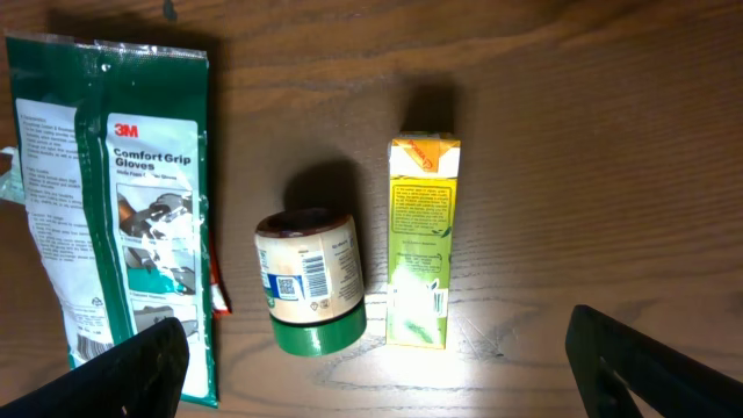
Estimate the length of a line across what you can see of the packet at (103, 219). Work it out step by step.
Actual span ≈ 13.3 cm
Endpoints: (30, 222), (207, 217)
Apparent span = √((207 − 30)² + (222 − 217)²) = 177 px
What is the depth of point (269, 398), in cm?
33.6
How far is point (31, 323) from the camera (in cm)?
35.5
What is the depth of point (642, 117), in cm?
23.6
